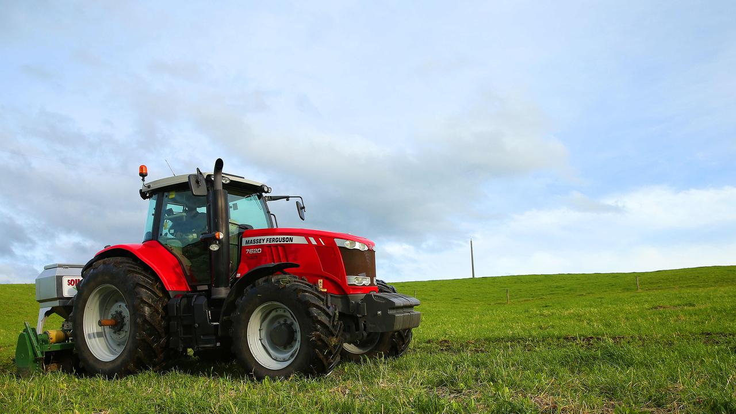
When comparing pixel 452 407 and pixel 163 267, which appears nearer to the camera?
pixel 452 407

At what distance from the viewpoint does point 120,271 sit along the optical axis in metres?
8.09

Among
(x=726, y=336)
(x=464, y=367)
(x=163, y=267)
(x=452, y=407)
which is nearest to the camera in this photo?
(x=452, y=407)

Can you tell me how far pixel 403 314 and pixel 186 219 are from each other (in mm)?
3763

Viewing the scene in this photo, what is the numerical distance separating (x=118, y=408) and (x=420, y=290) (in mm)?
47603

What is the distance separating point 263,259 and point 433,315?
17.2m

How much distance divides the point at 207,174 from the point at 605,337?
9.12 m

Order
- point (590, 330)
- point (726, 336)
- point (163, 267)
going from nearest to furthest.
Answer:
point (163, 267) < point (726, 336) < point (590, 330)

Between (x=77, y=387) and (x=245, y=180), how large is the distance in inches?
145

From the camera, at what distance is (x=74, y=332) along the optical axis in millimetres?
8492

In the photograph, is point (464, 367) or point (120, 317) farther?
point (120, 317)

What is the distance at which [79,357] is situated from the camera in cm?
841

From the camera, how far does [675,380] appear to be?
566cm

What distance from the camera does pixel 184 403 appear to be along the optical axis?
516 centimetres

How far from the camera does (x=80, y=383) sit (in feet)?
23.4

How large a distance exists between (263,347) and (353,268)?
1.65 meters

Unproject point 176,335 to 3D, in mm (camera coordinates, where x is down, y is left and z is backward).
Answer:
(1820, 2716, -7766)

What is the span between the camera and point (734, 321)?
49.2 ft

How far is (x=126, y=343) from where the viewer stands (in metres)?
7.98

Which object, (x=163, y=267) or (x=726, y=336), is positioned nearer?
(x=163, y=267)

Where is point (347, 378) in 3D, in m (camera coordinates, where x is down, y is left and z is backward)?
(2.07, 0.25, -6.62)

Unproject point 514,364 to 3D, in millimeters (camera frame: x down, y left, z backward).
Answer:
(2065, -1915, -7176)

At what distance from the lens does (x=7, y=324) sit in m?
26.9
